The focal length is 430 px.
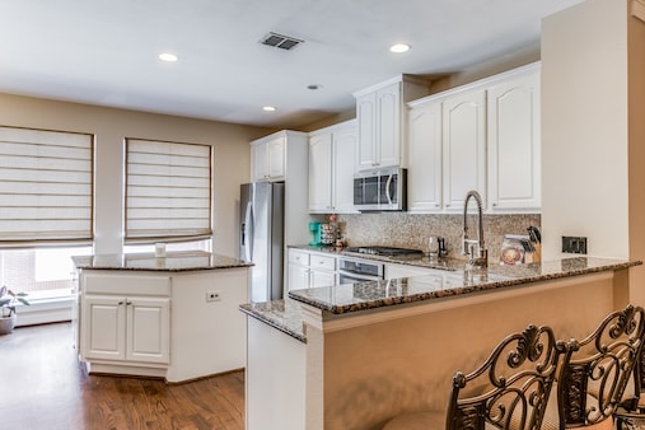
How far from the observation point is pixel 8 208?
510cm

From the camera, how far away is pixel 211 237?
6219 millimetres

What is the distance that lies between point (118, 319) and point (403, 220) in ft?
9.23

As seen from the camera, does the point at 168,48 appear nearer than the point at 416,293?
No

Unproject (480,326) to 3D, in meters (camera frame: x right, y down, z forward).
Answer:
(0.64, 0.45, 1.74)

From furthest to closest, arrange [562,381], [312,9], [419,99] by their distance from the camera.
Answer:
1. [419,99]
2. [312,9]
3. [562,381]

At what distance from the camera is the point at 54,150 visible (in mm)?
5301

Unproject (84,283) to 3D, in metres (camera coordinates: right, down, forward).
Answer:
(-1.89, 0.54, 3.64)

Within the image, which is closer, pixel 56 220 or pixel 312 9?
pixel 312 9

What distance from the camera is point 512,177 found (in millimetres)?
3134

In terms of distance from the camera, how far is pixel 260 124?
642 cm

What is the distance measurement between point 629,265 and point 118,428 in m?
3.05

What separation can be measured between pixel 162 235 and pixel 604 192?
16.8 ft

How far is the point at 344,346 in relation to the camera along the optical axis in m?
1.42

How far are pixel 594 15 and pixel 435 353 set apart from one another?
2206 millimetres

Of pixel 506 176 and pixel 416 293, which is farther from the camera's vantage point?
pixel 506 176

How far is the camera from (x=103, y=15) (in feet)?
9.52

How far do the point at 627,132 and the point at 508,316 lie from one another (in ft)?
4.39

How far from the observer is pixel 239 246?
20.8 ft

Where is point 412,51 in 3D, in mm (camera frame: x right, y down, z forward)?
(723, -1305, 3390)

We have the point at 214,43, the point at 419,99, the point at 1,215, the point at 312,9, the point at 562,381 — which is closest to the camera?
the point at 562,381

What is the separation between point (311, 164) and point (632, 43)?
3855mm

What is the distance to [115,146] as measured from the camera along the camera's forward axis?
559 cm
